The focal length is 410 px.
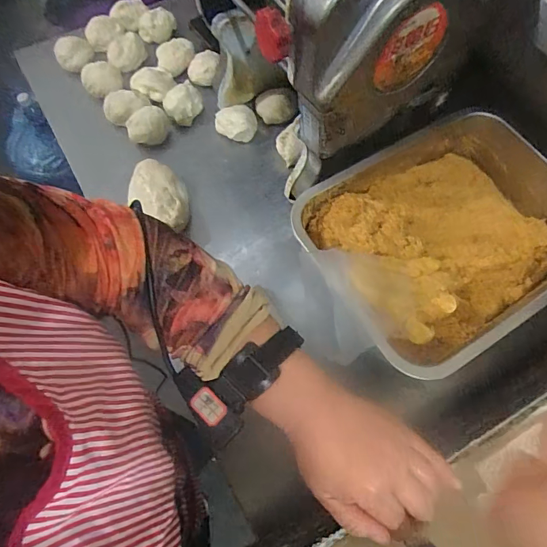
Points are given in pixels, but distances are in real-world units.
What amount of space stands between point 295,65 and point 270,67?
0.277 m

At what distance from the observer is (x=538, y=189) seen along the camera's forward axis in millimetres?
575

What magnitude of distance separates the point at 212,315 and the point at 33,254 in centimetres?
13.0

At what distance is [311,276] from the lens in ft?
2.023

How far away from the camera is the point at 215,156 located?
707 mm

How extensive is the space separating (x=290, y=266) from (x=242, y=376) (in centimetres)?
32.5

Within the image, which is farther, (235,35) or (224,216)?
(224,216)

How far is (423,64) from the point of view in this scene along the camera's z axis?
1.492 ft

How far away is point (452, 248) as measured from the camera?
0.575m

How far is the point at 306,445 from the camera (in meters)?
0.312

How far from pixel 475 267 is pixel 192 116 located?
514mm

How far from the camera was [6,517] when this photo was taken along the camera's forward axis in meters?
0.204

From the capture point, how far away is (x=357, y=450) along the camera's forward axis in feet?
0.991

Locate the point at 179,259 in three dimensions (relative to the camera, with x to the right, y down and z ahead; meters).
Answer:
(-0.076, -0.011, 0.332)

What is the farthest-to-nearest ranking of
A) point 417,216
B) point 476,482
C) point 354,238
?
point 417,216 → point 354,238 → point 476,482

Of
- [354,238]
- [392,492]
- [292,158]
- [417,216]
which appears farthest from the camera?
[292,158]

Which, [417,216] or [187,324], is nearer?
[187,324]

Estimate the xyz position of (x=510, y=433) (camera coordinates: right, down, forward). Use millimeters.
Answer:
(210, 142, 363)

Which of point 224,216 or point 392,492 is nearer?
point 392,492

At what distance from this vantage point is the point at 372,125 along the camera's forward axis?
49.8 cm

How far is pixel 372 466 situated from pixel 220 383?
0.432 ft

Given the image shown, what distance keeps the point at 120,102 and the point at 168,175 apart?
18.6 centimetres

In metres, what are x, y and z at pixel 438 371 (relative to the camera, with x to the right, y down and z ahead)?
(0.171, 0.101, 0.424)
